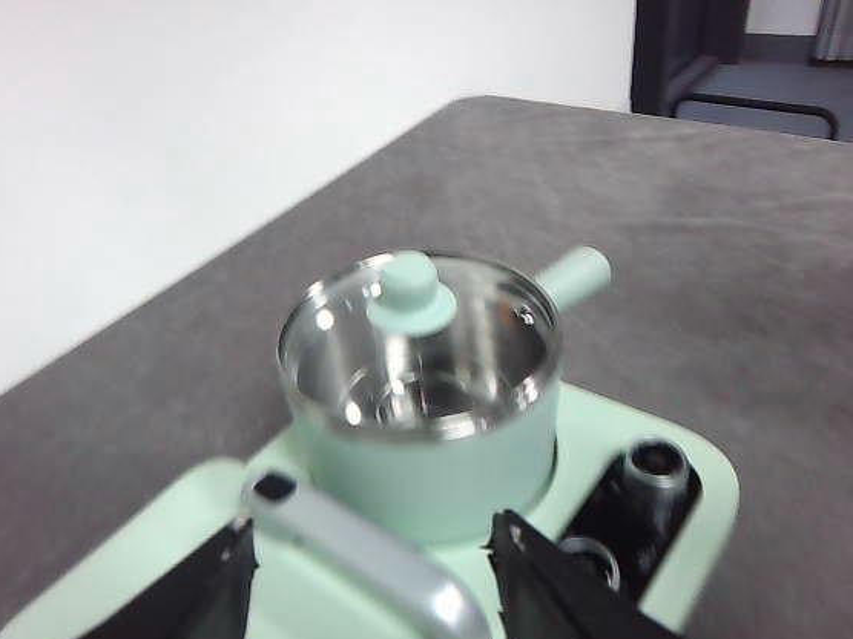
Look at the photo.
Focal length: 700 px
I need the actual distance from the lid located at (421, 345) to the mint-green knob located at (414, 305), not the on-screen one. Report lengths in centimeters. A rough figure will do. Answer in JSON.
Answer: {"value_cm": 2}
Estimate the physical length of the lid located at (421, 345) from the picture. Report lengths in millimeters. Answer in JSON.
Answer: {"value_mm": 153}
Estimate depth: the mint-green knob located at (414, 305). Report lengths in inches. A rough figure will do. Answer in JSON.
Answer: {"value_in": 14}
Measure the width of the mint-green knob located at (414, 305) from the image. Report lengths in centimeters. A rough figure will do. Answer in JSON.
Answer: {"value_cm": 4}
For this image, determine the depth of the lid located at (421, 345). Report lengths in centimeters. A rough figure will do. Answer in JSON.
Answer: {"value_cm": 37}
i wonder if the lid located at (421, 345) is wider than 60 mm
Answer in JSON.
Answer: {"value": true}
